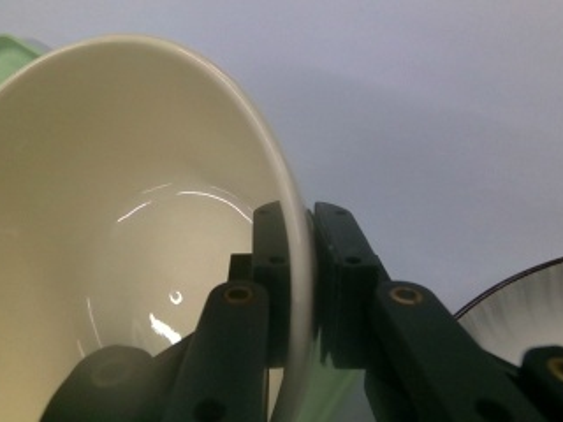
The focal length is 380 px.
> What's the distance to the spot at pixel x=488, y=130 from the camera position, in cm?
17.0 centimeters
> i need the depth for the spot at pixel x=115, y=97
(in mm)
119 millimeters
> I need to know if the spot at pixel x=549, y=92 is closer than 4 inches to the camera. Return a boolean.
false
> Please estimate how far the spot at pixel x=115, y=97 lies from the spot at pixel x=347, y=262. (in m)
0.092 meters
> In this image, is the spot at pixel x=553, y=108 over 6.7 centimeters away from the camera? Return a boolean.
true
